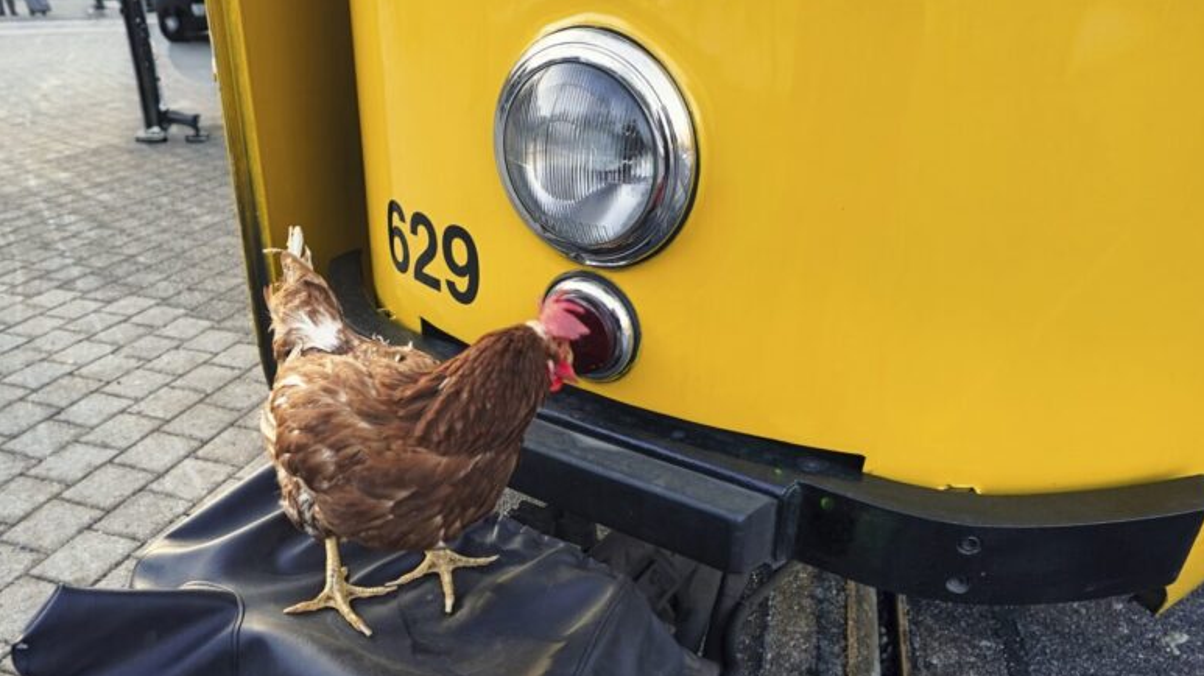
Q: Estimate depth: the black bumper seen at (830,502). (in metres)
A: 1.271
